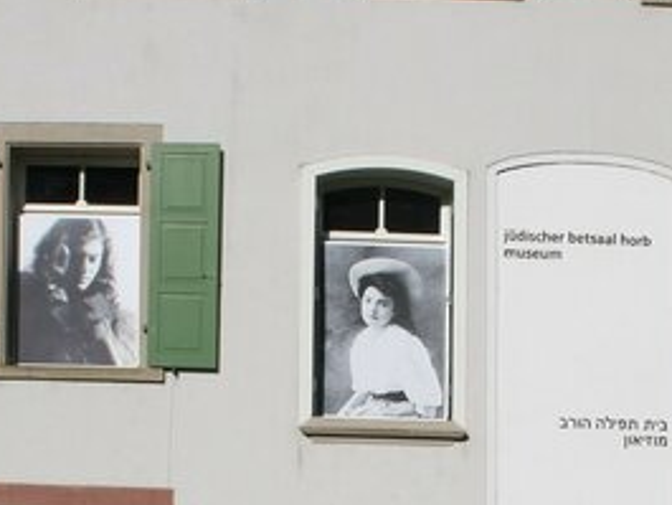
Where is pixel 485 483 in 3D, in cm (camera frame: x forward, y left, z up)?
(1229, -102, -157)

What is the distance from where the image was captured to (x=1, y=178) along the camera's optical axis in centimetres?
1244

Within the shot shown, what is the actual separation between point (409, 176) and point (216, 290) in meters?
1.56

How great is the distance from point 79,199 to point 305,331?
1.90 metres

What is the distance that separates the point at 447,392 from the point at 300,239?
57.9 inches

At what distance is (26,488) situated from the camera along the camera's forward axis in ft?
40.0

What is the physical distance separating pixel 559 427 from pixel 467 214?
5.21 feet

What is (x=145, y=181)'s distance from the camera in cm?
1247

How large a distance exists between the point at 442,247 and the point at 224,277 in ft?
5.10

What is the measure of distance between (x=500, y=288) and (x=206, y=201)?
2.11 metres

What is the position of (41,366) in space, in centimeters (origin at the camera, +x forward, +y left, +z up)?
(1242, 205, -79)

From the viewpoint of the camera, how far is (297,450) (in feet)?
40.2

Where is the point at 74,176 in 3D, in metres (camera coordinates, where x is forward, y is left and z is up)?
(12.77, 1.86, 0.55)

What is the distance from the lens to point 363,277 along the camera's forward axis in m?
12.6

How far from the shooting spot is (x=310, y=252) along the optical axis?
40.6 ft

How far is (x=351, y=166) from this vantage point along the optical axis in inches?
490

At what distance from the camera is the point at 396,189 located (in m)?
12.8

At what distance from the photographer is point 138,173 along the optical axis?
1274 cm
